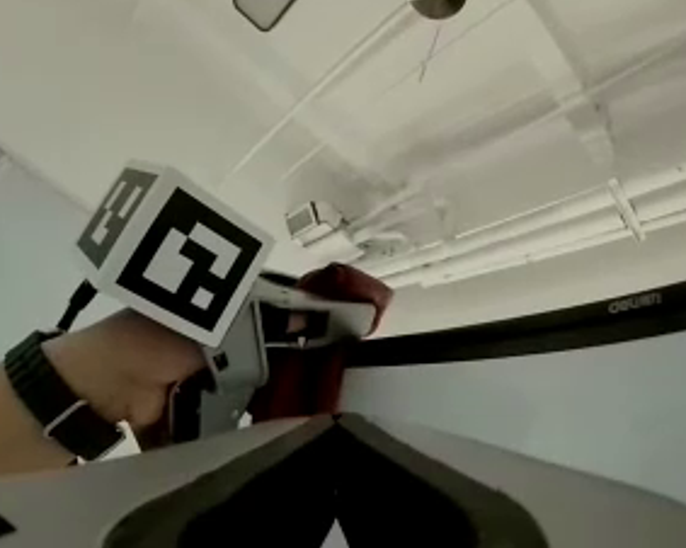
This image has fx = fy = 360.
Tell me the distance from the viewpoint to the spot at pixel <110, 120>. 201 cm
How far from the spot at pixel <292, 345> is the spot at pixel <156, 95>? 271 cm
What is the distance between the spot at pixel <277, 195> and the spot at pixel <473, 88>, measured point to point? 161 cm
From the camera, how far is the spot at pixel <156, 95>? 224 cm
From where this photo was taken, how far away is the spot at pixel <473, 88>? 202 cm
Estimate how far from the lens the spot at pixel <277, 195> is. 278 cm
